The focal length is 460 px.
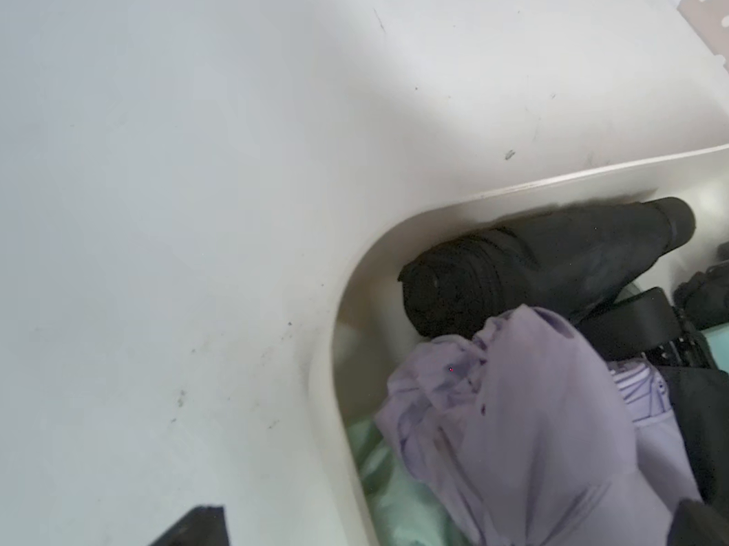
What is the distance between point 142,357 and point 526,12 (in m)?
0.310

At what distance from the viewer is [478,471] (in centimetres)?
12.6

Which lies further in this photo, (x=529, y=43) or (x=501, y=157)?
(x=529, y=43)

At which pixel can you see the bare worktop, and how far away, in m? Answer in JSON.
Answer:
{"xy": [84, 216], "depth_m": 0.204}

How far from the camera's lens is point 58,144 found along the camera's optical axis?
210 mm

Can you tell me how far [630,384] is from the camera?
0.559 feet

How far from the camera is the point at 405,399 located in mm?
142

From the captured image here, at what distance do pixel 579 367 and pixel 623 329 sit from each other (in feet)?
0.324

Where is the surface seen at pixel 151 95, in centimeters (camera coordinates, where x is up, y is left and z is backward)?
(7.4, 9.1, -22.5)

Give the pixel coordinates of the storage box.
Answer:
(330, 358)

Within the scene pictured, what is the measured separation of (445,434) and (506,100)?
221 mm

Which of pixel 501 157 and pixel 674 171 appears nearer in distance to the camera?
pixel 674 171

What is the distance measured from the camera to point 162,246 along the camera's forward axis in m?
0.207

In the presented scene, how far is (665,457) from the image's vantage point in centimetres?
16.2

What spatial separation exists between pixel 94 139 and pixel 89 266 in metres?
0.051

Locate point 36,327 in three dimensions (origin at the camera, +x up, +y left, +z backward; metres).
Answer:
(-0.018, 0.112, -0.189)

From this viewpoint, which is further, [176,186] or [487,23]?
[487,23]

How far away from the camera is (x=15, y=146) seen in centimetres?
20.6

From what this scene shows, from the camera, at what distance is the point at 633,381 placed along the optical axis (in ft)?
0.560
